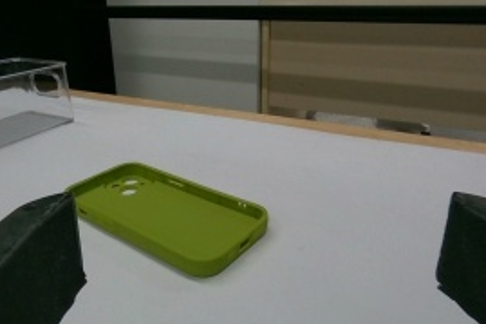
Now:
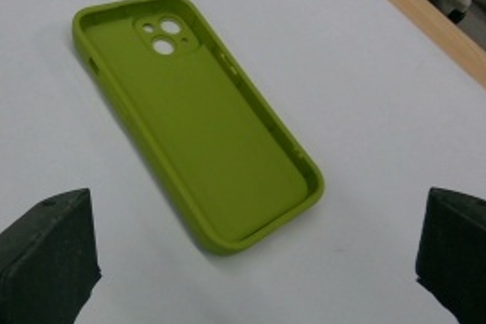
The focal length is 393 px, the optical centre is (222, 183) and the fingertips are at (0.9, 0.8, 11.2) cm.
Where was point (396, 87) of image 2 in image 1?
[304, 158]
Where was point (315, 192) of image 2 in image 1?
[261, 217]
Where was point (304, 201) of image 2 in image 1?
[256, 224]
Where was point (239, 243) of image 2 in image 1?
[214, 255]
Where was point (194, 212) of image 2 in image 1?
[173, 252]
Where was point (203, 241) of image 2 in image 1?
[187, 269]
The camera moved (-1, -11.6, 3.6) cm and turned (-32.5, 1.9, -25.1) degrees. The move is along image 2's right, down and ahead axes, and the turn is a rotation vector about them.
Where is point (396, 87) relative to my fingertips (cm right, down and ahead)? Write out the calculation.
In image 1: (304, 158)
Lens distortion: small
With the camera's turn undone = (304, 158) rotated by (32.5, -1.9, 25.1) degrees = (364, -47)
Disparity in y = -47 − 87 = -134 px
Pixels from centre = -47 − 183 = -230 px
Depth = (focal length × move down − pixels from centre × move ahead) / disparity = (393 × (-11.6) − (-230) × 3.6) / (-134) = (-4558.8 − (-828)) / (-134) = -3730.8 / (-134) = 27.8 cm
Right of the camera = (x − centre x) × depth / focal length = (396 − 222) × 27.8 / 393 = 12.3 cm
Down from the camera = (y − centre y) × depth / focal length = (87 − 183) × 27.8 / 393 = -6.8 cm
From the fingertips = (right, down, depth) − fingertips = (12.3, -6.8, 27.8) − (0.9, 0.8, 11.2) = (11.4, -7.6, 16.6) cm
Between the fingers? no
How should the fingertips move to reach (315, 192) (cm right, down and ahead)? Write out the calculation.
In image 1: (261, 217)
Lens distortion: small
With the camera's turn undone = (261, 217) rotated by (32.5, -1.9, 25.1) degrees = (284, -1)
Disparity in y = -1 − 192 = -193 px
Pixels from centre = -1 − 183 = -184 px
Depth = (focal length × move down − pixels from centre × move ahead) / disparity = (393 × (-11.6) − (-184) × 3.6) / (-193) = (-4558.8 − (-662.4)) / (-193) = -3896.4 / (-193) = 20.2 cm
Right of the camera = (x − centre x) × depth / focal length = (315 − 222) × 20.2 / 393 = 4.8 cm
Down from the camera = (y − centre y) × depth / focal length = (192 − 183) × 20.2 / 393 = 0.5 cm
From the fingertips = (right, down, depth) − fingertips = (4.8, 0.5, 20.2) − (0.9, 0.8, 11.2) = (3.9, -0.3, 9.0) cm
Between the fingers? no
